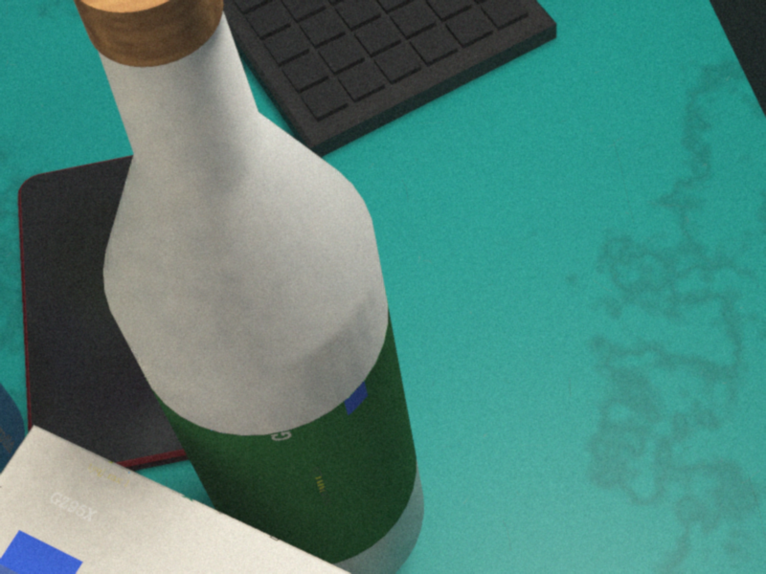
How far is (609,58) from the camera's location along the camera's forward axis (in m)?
0.644

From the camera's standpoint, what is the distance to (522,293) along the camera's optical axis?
23.00 inches

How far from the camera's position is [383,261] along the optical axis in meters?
0.599

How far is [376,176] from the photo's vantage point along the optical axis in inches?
24.50

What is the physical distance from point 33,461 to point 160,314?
75 mm

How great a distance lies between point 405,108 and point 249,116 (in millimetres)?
313

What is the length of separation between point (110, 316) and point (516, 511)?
19.0cm

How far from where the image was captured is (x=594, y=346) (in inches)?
22.36

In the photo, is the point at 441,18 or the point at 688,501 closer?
the point at 688,501

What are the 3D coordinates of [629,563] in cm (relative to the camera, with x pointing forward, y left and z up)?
(52.0, -9.2, -10.3)

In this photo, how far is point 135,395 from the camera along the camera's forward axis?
1.862 ft

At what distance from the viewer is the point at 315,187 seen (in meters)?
0.358

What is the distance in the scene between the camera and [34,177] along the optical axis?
630mm

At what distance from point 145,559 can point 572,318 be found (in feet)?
0.815

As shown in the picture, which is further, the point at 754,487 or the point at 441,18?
the point at 441,18

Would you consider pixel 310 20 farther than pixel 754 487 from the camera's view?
Yes

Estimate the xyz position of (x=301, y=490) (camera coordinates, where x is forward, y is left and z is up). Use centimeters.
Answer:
(43.1, 2.5, -6.3)

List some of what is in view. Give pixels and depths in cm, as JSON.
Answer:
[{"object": "bottle", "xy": [254, 297], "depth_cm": 35.1}]
